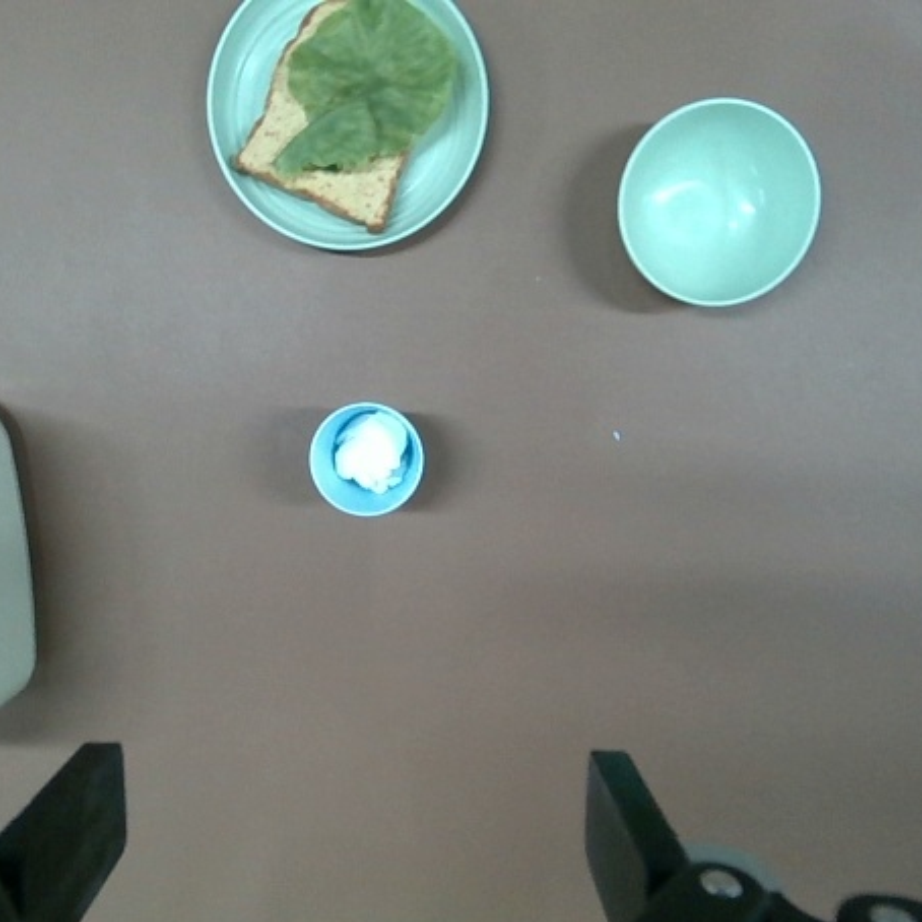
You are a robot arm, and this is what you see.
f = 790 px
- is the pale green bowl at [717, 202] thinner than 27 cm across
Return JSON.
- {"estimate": true}
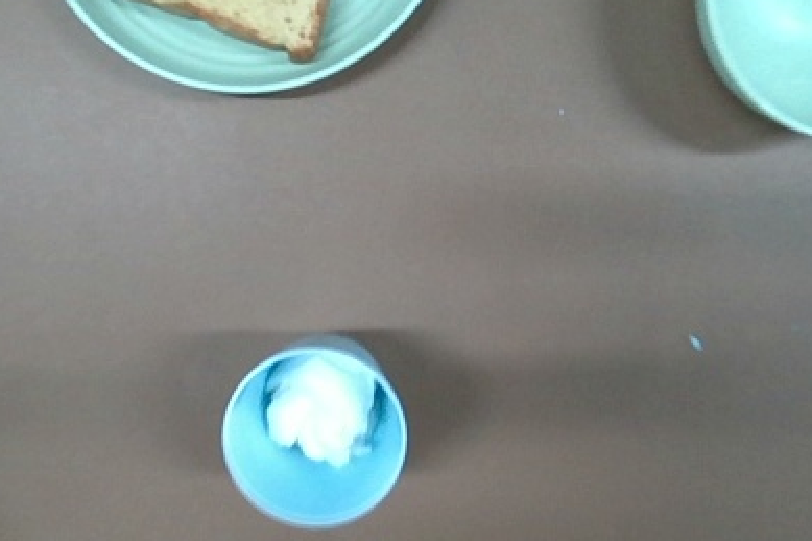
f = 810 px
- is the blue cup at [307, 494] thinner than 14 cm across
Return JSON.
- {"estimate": true}
